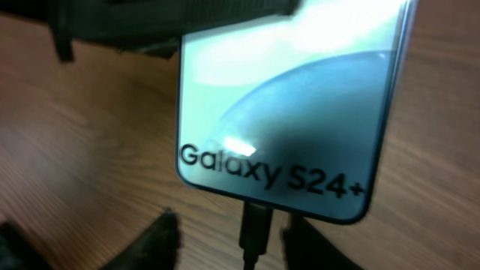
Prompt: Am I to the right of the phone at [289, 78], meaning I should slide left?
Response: no

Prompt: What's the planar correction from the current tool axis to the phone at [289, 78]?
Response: 1.7 centimeters right; 5.5 centimeters up

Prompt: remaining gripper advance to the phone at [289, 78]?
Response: 0.8 centimeters

